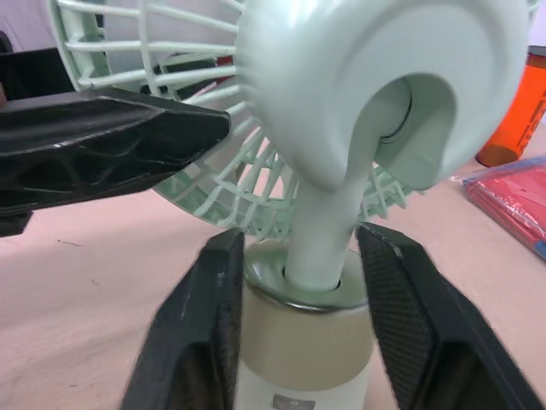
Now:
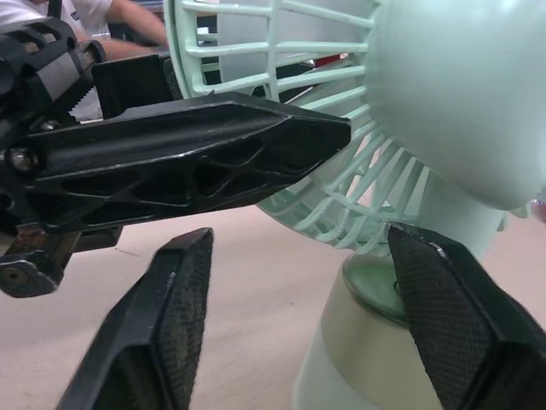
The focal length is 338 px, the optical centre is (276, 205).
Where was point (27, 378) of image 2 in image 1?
out of view
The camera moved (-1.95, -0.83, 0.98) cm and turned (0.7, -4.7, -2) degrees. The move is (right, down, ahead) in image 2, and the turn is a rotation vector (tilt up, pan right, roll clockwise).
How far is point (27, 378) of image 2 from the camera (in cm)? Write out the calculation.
Same point in image 1: out of view, so can't triangulate
Depth by eye: about 22.3 cm
